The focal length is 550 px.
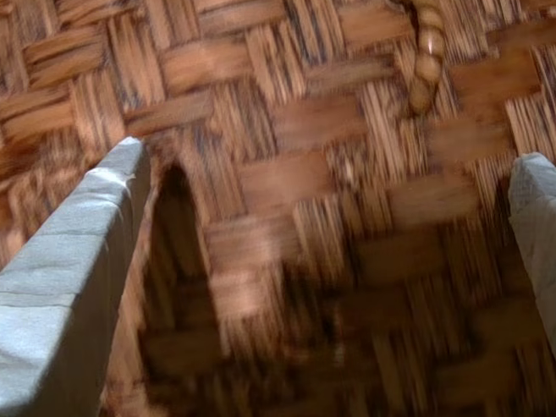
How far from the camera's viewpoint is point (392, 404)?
0.493 ft

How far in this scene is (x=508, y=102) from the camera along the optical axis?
15.3 centimetres

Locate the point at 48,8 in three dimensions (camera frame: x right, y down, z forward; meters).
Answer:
(-0.066, -0.058, 0.158)

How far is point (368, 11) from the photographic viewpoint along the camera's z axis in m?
0.153

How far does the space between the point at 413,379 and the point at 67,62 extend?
13.2 centimetres

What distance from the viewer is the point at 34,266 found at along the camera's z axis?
9.9 cm

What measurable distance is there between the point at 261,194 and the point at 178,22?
5.5cm

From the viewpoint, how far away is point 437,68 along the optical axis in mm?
151

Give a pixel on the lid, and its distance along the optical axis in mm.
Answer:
(267,28), 154 mm

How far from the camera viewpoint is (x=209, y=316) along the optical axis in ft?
0.501

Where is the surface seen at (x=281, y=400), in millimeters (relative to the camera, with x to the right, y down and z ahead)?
(1, 52, 151)

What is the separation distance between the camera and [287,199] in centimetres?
15.2

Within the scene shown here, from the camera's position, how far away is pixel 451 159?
0.152m

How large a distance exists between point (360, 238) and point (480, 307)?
3.8cm

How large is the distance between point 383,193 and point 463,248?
0.026 metres
